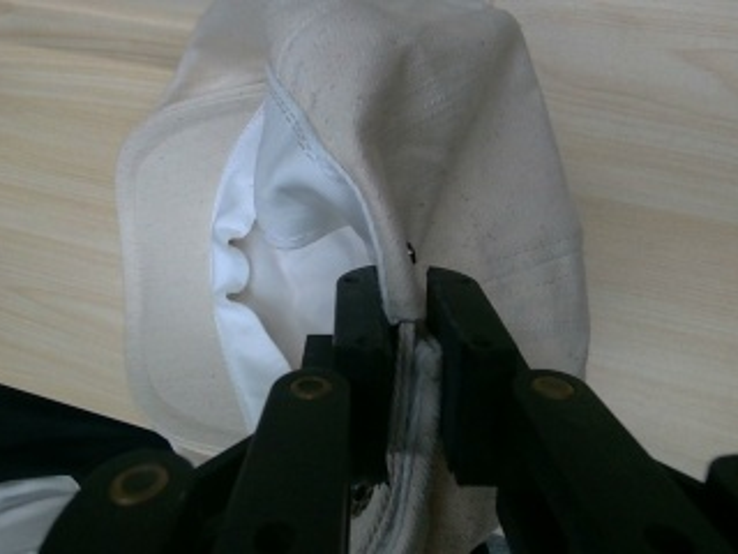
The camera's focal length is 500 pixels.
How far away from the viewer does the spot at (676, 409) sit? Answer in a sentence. The distance from the camera to the spot at (676, 409) is 10.0 inches.
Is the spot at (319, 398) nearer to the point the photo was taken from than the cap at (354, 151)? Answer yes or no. Yes.
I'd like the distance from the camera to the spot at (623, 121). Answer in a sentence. As far as I can tell, the spot at (623, 121) is 9.4 inches from the camera.
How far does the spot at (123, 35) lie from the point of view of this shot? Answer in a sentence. The depth at the spot at (123, 35) is 11.0 inches.
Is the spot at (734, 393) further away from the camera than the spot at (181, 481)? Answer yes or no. Yes.
